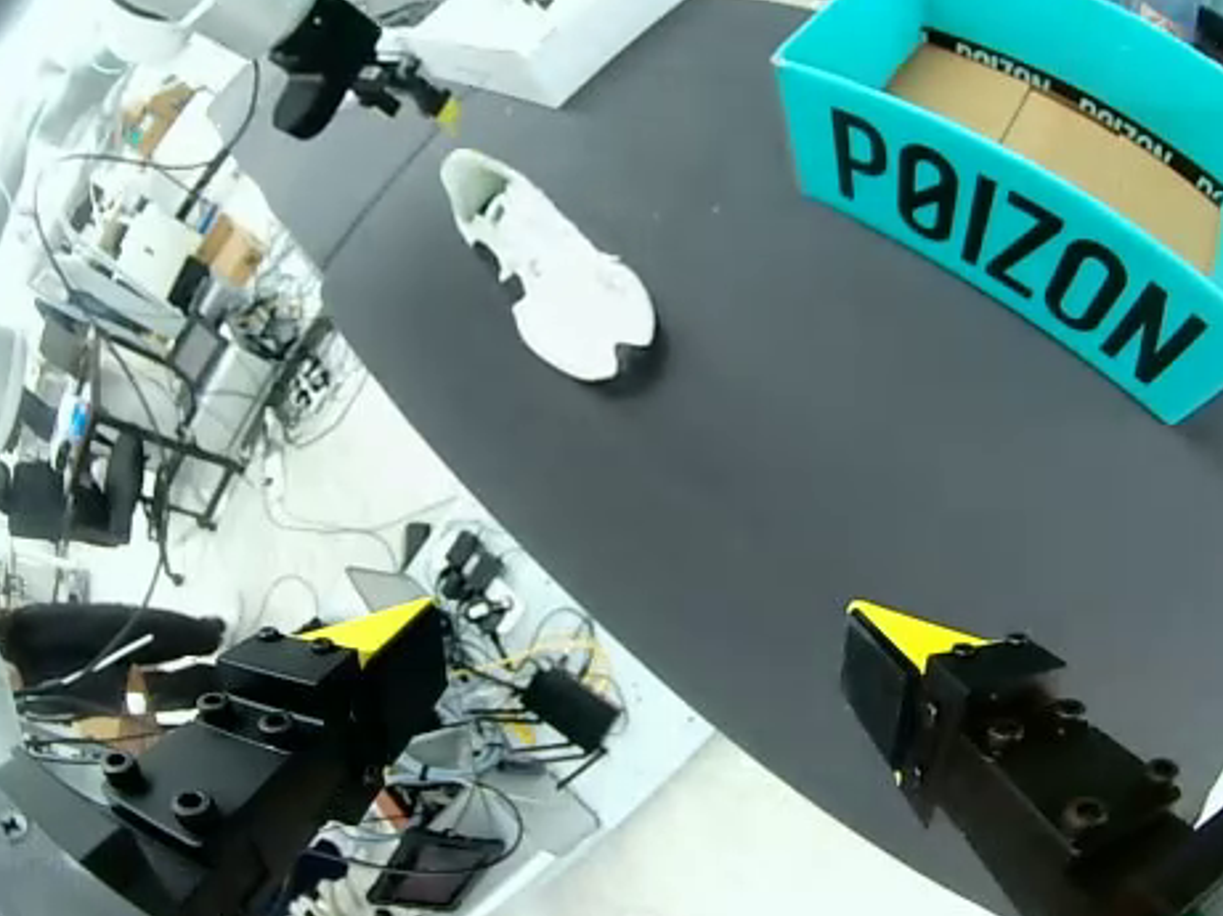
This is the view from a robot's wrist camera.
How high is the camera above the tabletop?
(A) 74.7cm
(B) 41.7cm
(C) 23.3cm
(B)
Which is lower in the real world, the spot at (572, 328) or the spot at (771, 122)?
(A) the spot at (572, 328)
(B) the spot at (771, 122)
(B)
